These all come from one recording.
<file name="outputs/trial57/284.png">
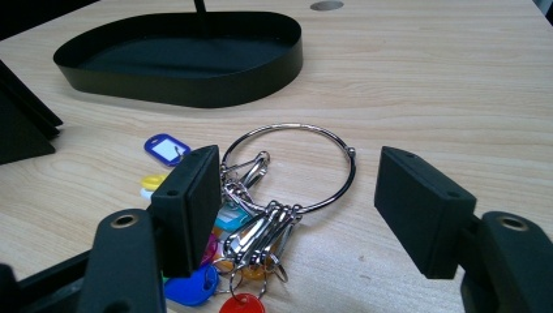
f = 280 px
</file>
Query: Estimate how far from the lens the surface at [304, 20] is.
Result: approx. 38.4 cm
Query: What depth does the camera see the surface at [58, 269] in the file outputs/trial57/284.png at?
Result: approx. 6.2 cm
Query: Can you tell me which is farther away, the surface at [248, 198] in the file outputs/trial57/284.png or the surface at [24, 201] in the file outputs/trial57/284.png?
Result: the surface at [24, 201] in the file outputs/trial57/284.png
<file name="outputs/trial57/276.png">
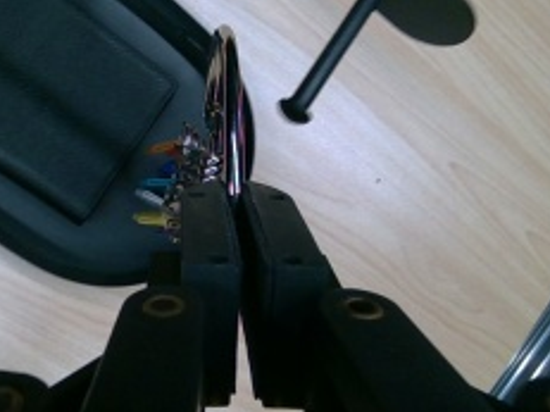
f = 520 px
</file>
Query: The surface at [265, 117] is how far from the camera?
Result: approx. 31.5 cm
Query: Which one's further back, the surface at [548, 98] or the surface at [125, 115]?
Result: the surface at [548, 98]
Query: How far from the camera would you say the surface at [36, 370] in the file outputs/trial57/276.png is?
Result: approx. 28.0 cm
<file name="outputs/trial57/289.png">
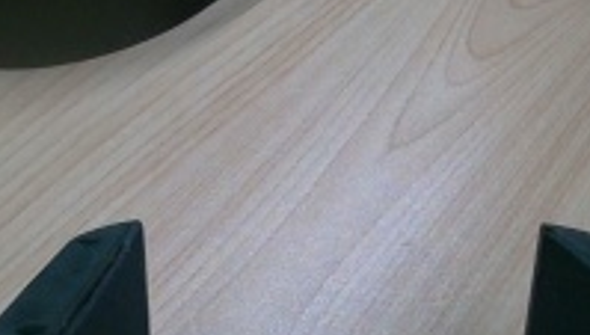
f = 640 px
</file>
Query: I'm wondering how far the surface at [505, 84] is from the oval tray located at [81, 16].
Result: approx. 13.5 cm
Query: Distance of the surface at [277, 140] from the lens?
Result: approx. 18.7 cm
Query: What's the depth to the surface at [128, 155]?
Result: approx. 18.8 cm
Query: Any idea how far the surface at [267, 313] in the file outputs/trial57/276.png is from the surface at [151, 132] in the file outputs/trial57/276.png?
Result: approx. 22.8 cm
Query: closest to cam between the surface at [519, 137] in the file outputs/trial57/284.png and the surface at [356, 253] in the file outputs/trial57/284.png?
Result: the surface at [356, 253] in the file outputs/trial57/284.png
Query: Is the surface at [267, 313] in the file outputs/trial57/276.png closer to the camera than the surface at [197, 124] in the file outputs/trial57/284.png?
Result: yes
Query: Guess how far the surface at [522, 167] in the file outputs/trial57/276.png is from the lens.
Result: approx. 37.7 cm
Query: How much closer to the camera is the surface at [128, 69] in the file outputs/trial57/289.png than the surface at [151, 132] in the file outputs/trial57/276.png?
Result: 7.5 cm
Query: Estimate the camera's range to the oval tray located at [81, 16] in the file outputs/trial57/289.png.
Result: approx. 21.2 cm
